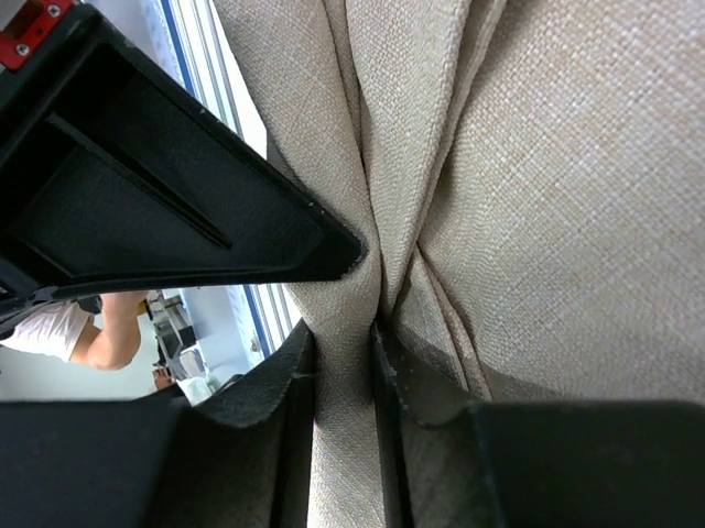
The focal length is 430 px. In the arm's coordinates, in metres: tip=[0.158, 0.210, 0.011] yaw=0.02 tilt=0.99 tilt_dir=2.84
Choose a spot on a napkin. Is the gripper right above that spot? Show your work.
Napkin: at (573, 198)
Going straight down, the gripper lands at: (373, 311)
Offset right in the picture ≈ 0.059 m
Offset up in the picture ≈ 0.068 m
Picture right, in the arm's axes = (cos(yaw), sin(yaw)) = (cos(0.02), sin(0.02)) = (1.000, 0.020)
Picture up, in the arm's axes = (-sin(yaw), cos(yaw)) = (-0.020, 1.000)
Move = offset right × picture right + offset up × picture up = 0.059 × (1.000, 0.020) + 0.068 × (-0.020, 1.000) = (0.058, 0.069) m
Goal = tip + move = (0.158, 0.210) + (0.058, 0.069) = (0.216, 0.279) m
Length of the move = √(0.058² + 0.069²) = 0.090 m
Lined up (within 0.02 m)? 0.090 ≥ 0.02, so no
